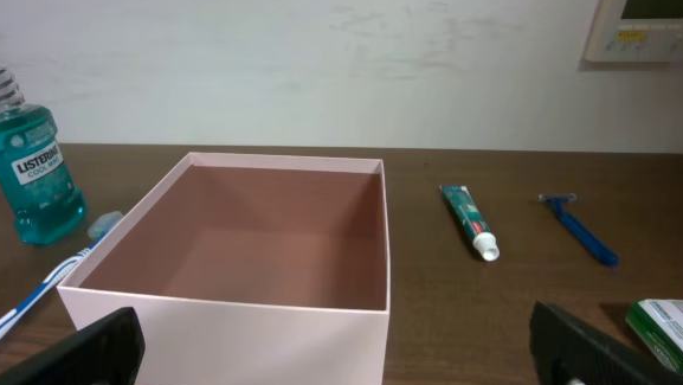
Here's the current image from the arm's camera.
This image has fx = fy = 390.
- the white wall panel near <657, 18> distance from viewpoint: 51.5 cm
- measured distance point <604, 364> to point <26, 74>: 77.4 cm
